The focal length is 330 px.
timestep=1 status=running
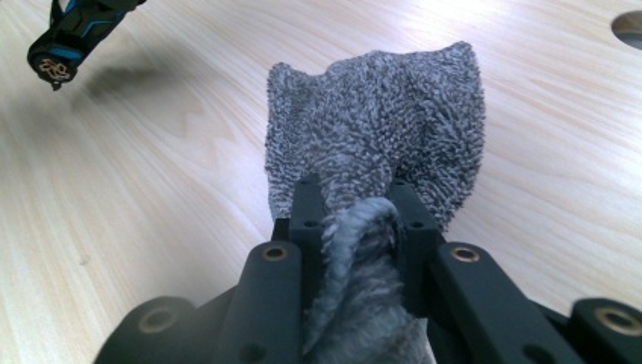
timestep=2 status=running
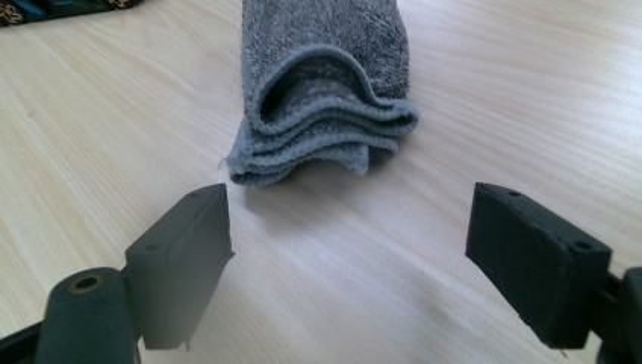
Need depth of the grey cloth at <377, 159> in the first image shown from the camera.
95 mm
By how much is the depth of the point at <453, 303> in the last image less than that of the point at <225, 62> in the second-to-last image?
135 mm
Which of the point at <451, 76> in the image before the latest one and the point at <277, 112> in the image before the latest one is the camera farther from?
The point at <277, 112> in the image before the latest one
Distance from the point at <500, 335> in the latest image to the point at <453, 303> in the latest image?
19 mm
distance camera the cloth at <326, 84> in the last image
129 mm
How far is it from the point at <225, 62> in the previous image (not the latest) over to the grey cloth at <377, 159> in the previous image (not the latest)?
212 mm
